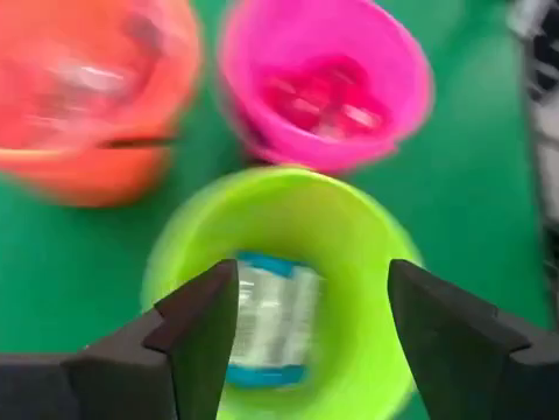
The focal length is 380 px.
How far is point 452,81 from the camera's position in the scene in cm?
45.2

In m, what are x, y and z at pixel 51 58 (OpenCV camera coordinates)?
(-0.162, -0.108, 0.269)

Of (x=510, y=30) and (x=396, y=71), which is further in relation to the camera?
(x=510, y=30)

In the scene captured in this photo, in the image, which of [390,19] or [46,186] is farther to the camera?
[390,19]

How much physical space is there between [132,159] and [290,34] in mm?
172

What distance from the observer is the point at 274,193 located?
234 millimetres

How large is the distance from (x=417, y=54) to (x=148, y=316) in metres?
0.285

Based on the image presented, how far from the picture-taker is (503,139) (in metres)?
0.432

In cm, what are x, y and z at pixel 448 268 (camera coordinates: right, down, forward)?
(16.1, 5.6, 35.5)

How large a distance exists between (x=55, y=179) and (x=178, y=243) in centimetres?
8.1

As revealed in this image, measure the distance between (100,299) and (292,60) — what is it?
25.4cm

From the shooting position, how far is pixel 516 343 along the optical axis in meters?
0.060

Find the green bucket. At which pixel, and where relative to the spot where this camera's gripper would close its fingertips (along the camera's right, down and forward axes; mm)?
[358, 280], offset (43, 29, 150)

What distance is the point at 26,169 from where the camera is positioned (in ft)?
0.603

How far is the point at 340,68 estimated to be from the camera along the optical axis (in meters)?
0.328

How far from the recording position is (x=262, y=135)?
0.859 ft

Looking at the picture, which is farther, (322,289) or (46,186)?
(322,289)

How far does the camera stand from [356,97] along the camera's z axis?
31.2 cm
